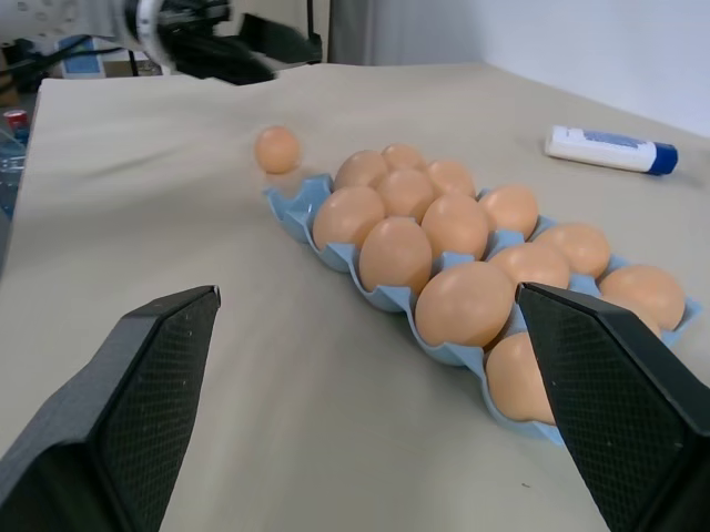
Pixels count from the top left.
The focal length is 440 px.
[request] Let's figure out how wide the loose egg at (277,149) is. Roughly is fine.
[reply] 4 centimeters.
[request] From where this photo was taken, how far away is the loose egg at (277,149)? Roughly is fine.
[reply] 39 centimeters.
